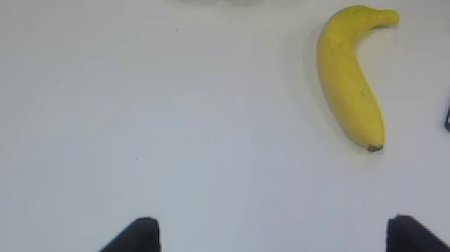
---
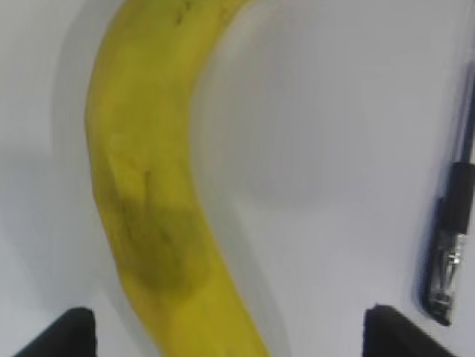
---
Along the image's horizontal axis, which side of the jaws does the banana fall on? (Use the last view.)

left

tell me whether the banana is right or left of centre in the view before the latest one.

right

